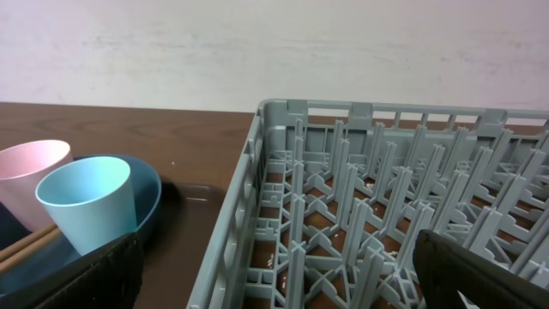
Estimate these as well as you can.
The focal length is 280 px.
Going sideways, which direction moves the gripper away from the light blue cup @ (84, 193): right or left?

right

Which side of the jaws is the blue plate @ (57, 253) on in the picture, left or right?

left

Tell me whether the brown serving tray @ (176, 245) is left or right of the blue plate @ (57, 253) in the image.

right

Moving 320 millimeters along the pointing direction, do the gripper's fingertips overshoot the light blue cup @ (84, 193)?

yes

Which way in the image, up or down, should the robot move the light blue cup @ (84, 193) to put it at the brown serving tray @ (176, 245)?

down

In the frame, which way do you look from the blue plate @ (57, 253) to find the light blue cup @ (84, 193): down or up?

up

